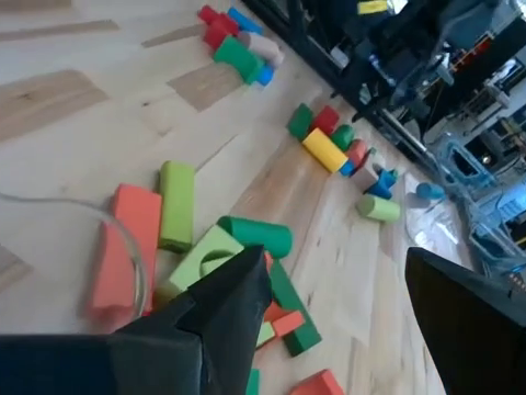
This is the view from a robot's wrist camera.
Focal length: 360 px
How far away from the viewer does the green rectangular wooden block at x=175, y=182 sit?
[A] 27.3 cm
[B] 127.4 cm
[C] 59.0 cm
A
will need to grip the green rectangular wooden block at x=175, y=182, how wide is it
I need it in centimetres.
2.2 cm
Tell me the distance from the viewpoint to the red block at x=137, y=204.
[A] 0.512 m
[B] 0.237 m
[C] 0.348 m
B
